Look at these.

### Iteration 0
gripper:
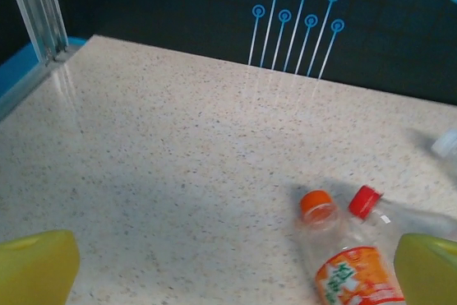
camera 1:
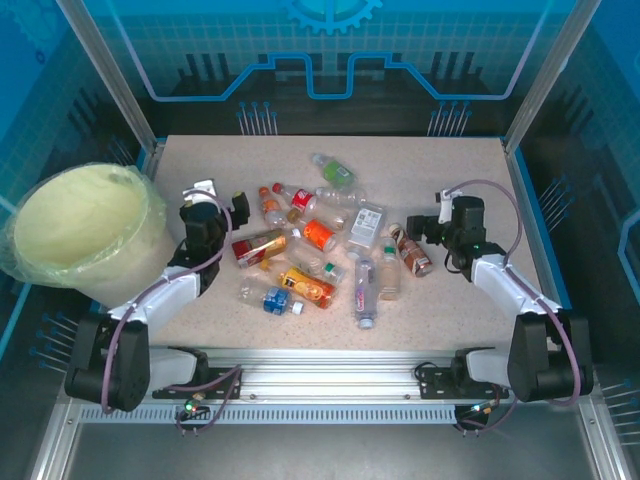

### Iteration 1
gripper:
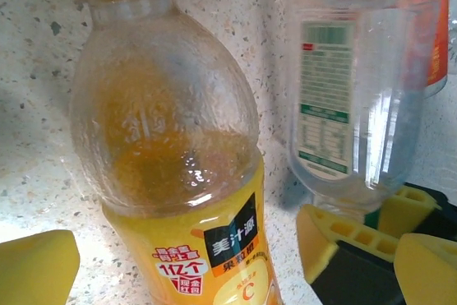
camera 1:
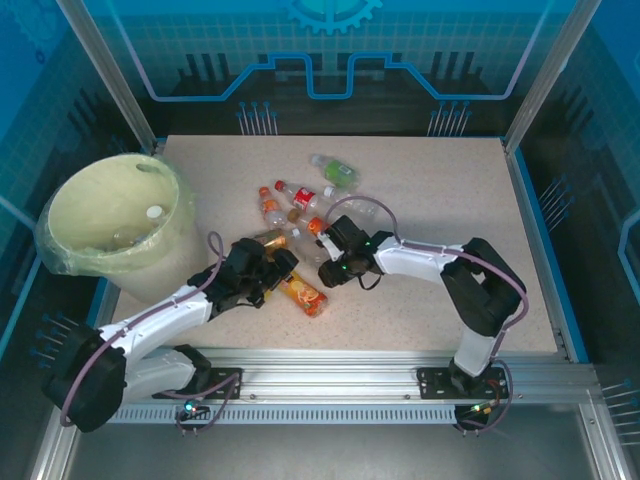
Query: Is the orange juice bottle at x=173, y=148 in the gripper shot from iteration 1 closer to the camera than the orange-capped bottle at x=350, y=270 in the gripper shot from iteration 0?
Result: Yes.
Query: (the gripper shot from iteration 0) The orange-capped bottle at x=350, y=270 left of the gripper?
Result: No.
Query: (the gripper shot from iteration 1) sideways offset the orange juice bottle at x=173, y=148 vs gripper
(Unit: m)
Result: 0.018 left
